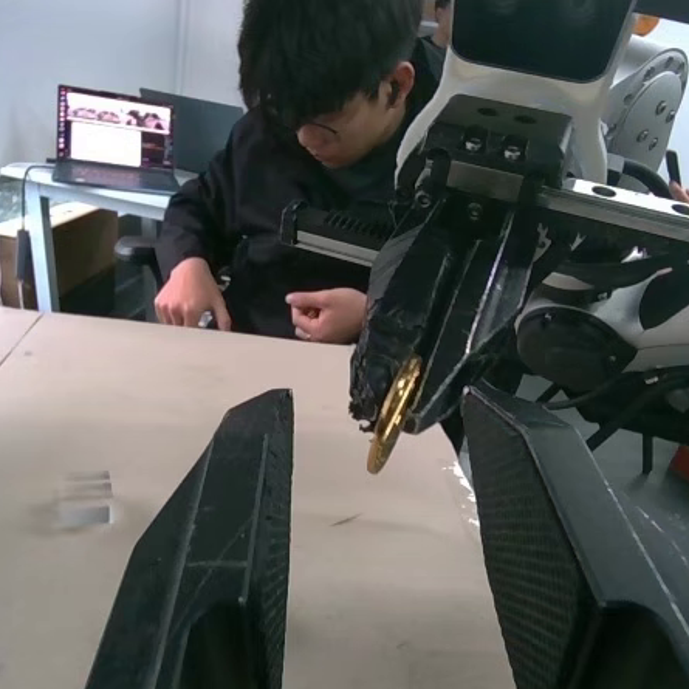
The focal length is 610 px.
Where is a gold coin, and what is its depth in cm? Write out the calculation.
Pixel: (403, 390)
Opposite edges: (371, 473), (415, 357)
Size in the image = √((415 − 371)² + (473 − 357)²) = 124 px
Actual size ≈ 2.4 cm
Distance = focal length × actual size ÷ size in the image = 610 × 2.4 ÷ 124 = 11.8 cm
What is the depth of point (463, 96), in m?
0.17
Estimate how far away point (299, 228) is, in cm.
19.2
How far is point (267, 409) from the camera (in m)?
0.09
